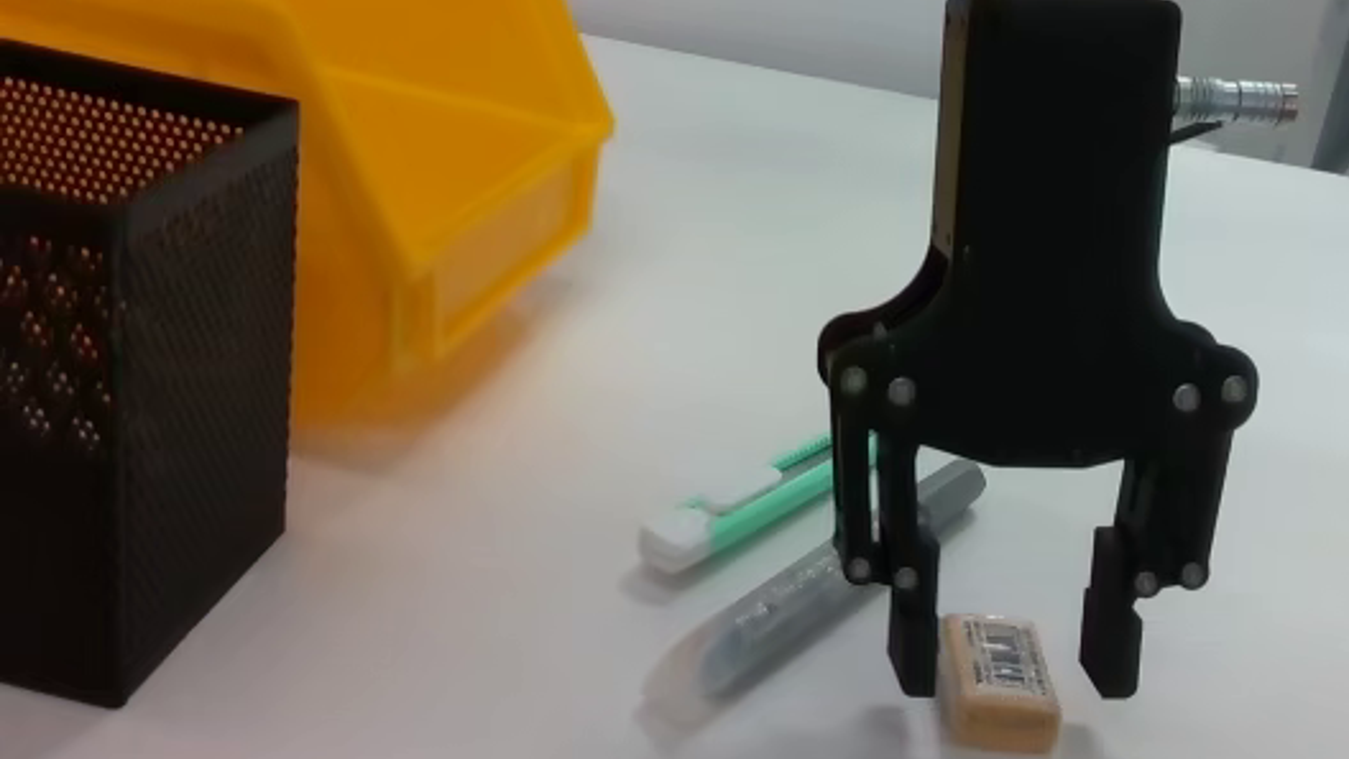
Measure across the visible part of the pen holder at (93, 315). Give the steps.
Real span ≈ 12.7 cm
Edges: (148, 72), (148, 673)
Span in the image = 673 − 72 = 601 px
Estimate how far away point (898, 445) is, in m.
0.289
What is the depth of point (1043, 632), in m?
0.383
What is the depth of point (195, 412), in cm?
31.8
